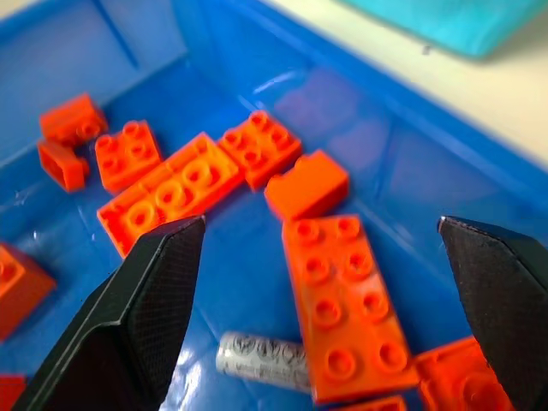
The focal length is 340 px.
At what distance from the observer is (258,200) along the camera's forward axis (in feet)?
0.519

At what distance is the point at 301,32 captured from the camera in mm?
125

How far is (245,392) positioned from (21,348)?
9.8cm

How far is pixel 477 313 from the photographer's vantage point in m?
0.082

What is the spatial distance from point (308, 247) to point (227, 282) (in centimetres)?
3.7

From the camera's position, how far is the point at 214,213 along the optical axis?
0.157 meters

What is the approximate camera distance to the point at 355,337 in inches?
4.45

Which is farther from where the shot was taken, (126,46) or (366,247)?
(126,46)

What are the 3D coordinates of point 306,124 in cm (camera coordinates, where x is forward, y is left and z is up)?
(15.7, -1.7, 3.8)

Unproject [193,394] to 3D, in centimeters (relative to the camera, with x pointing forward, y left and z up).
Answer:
(12.2, 2.8, -6.9)

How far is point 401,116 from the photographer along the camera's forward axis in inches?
4.07

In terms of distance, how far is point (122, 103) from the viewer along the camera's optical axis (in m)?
0.211

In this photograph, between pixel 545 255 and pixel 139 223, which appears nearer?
pixel 545 255

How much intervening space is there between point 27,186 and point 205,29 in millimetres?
130

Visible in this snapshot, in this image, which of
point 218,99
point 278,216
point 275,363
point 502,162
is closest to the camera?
point 502,162

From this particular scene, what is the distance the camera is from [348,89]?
11.7cm

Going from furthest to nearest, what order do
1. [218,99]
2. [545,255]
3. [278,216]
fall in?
1. [218,99]
2. [278,216]
3. [545,255]

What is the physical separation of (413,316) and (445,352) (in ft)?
0.060

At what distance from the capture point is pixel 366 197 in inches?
5.88

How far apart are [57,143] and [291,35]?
143 mm

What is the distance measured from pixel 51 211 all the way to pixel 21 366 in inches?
2.93

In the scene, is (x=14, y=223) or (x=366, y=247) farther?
(x=14, y=223)

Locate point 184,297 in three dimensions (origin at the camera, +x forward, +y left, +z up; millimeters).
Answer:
(81, 20, -22)
